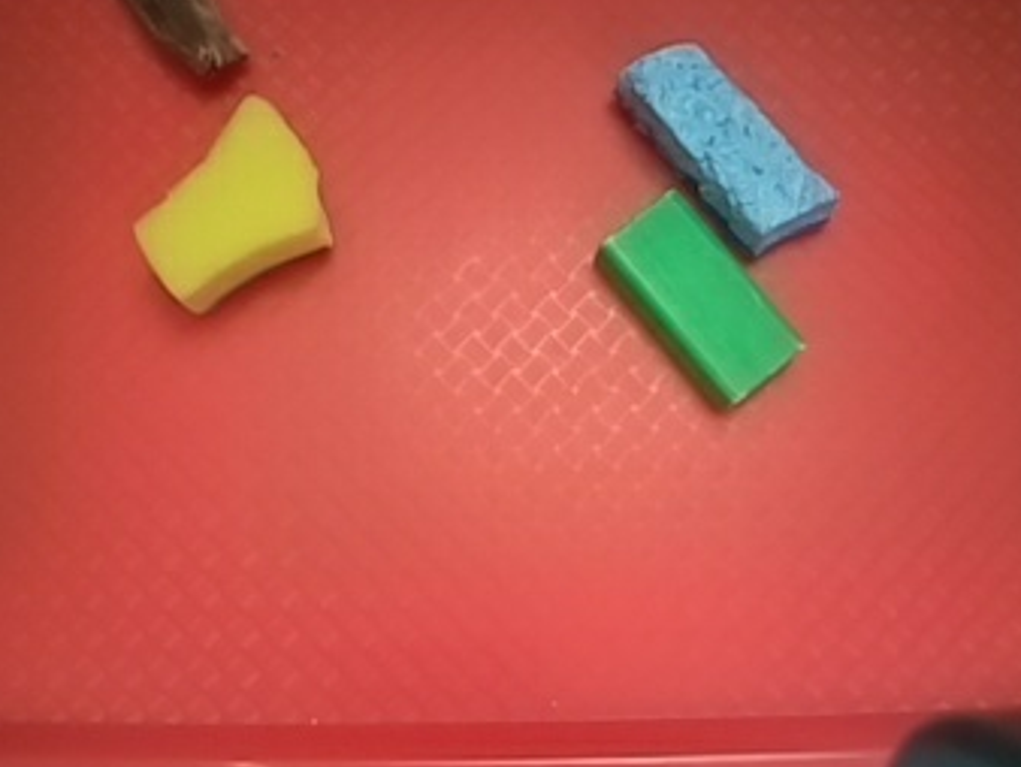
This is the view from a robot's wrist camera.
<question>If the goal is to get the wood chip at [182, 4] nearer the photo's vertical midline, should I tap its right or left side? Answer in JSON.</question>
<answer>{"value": "left"}</answer>
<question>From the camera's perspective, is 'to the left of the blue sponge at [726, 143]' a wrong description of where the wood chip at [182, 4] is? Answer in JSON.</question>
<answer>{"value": "no"}</answer>
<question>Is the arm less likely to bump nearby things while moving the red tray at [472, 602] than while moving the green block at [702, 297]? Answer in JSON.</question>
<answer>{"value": "no"}</answer>
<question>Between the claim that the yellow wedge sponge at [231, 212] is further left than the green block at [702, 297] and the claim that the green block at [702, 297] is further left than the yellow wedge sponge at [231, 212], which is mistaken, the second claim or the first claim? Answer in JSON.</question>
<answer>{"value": "the second claim"}</answer>
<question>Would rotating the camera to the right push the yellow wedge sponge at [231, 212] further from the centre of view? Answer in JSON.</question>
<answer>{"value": "yes"}</answer>
